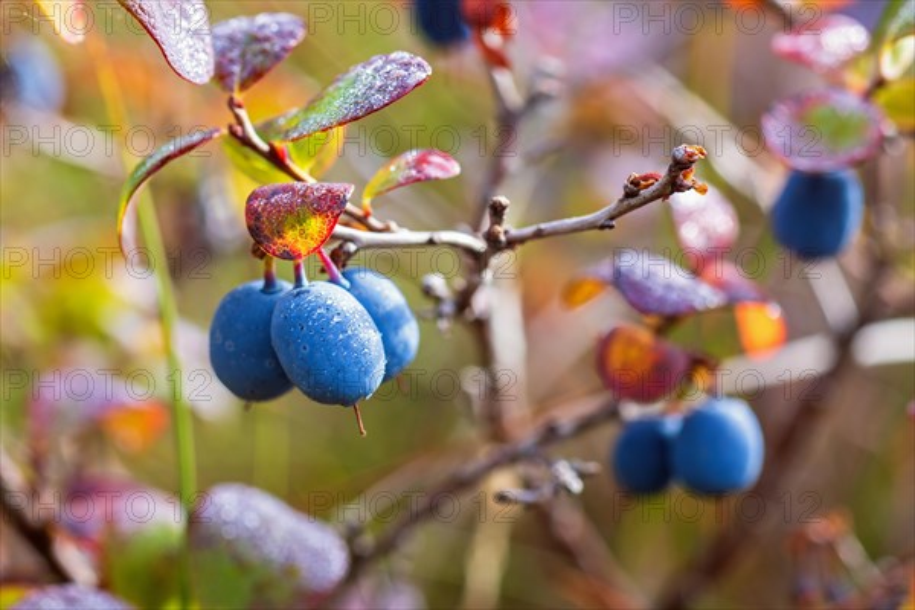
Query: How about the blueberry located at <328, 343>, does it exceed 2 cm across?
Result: No
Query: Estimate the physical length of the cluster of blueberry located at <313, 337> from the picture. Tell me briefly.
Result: Around 1.8 cm, longest side.
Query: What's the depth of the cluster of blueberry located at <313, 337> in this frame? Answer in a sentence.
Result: It's 13.9 cm away.
